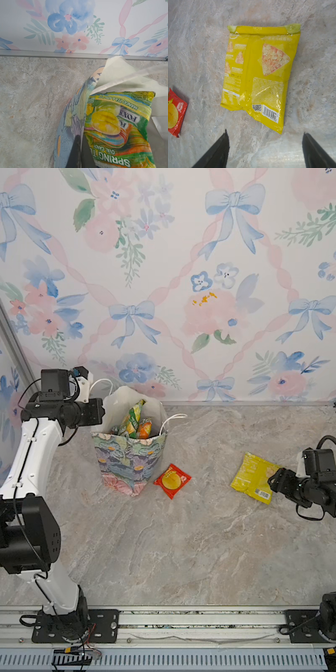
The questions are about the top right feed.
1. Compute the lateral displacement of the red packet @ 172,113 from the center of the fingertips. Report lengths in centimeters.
Left 24.3 cm.
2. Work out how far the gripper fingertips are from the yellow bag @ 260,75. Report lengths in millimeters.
Approximately 86 mm.
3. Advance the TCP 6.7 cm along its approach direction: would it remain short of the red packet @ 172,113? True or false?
True.
